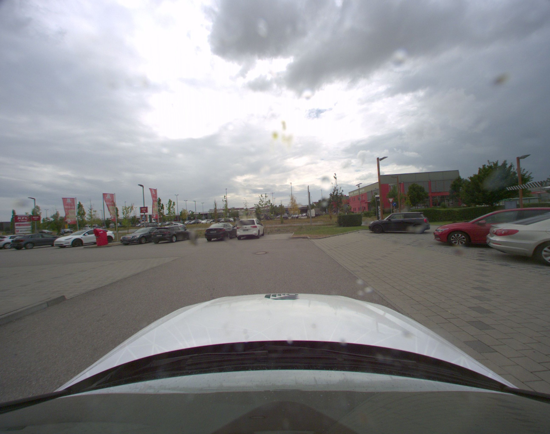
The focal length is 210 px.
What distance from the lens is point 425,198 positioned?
51580mm

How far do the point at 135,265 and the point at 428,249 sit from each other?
11.0m

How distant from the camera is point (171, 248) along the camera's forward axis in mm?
13208

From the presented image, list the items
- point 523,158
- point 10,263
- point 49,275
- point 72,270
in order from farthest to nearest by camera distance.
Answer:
point 523,158, point 10,263, point 72,270, point 49,275

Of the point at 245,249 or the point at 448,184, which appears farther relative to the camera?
the point at 448,184

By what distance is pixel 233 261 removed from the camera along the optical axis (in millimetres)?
7268

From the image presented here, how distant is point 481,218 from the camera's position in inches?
311

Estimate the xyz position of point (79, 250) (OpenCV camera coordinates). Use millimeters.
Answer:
(-15058, 2614, 15509)

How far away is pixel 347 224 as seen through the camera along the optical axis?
2360cm

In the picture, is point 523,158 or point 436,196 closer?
point 523,158

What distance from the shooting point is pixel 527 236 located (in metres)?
5.37

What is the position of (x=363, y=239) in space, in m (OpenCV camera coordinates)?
(5.01, 1.37, 12.13)

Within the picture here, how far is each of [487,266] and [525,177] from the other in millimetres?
27143

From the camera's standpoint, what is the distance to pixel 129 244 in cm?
1915

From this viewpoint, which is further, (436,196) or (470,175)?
(436,196)

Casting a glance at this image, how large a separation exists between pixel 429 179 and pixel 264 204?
59.4 metres

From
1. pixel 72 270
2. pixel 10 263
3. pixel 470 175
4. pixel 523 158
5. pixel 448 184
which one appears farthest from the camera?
pixel 448 184

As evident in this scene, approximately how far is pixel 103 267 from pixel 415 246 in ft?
40.9

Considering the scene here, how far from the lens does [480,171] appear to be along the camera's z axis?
2406cm

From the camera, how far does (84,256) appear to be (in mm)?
11505

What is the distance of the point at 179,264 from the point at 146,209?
1856 cm

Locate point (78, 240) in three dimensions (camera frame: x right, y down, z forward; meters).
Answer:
(-19.04, 2.31, 19.54)

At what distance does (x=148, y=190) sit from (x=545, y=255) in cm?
3210
